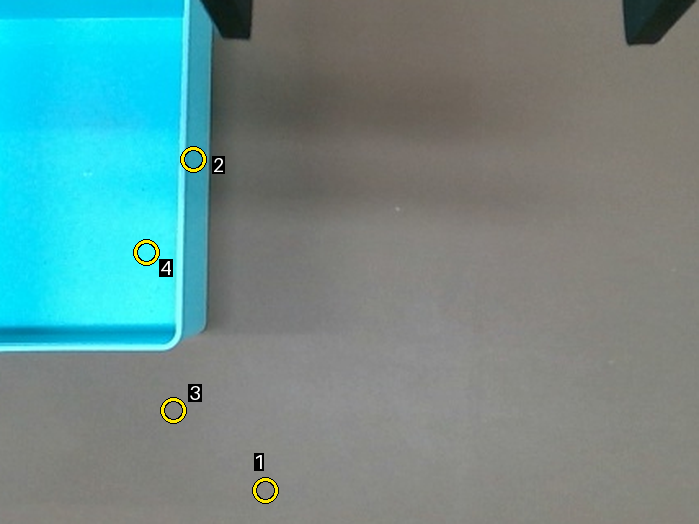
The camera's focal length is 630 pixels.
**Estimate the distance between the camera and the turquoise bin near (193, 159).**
0.521 m from the camera.

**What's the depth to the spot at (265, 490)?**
Depth: 0.568 m.

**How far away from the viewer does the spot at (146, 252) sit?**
Roughly 0.587 m from the viewpoint.

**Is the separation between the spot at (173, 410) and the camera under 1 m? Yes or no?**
Yes.

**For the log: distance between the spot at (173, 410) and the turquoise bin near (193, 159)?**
0.226 m

